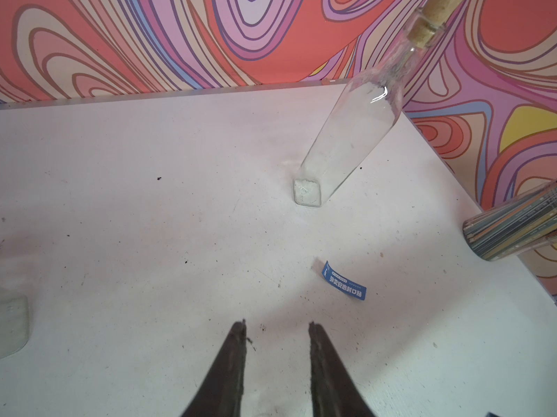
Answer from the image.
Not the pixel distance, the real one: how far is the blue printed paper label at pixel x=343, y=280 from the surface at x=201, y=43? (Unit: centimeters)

That's roughly 44.2 cm.

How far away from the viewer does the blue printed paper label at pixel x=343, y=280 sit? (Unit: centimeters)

34.9 cm from the camera.

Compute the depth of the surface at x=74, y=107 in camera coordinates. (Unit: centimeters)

34.7 cm or so.

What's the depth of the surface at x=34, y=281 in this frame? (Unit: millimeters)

Roughly 246 mm from the viewpoint.

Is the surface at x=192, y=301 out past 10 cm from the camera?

Yes.

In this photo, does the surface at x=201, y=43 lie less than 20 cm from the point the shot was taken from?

No.

